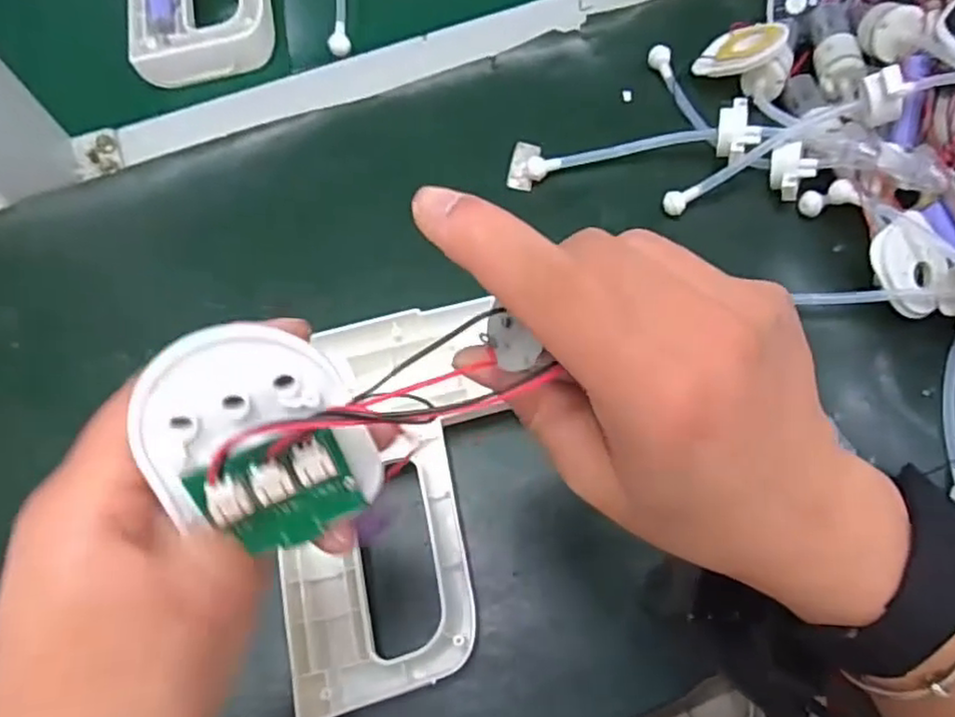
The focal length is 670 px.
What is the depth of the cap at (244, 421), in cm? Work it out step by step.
Edges: (128, 442), (375, 442)
Actual span ~ 5.9 cm
Apparent span = 375 - 128 = 247 px
Distance = focal length * actual span / apparent span = 670 * 5.9 / 247 = 16.0 cm
